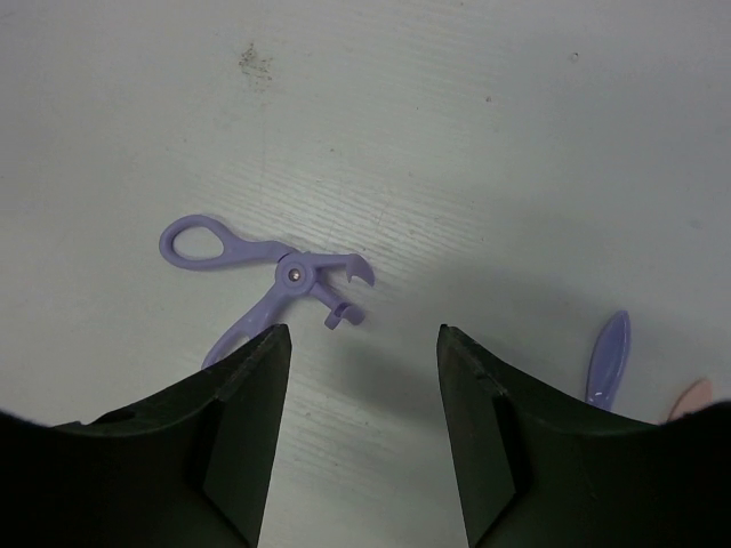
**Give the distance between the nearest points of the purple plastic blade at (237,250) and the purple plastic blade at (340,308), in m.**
~0.019 m

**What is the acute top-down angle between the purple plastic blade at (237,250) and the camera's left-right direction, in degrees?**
~0°

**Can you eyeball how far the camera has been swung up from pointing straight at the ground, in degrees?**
~7°

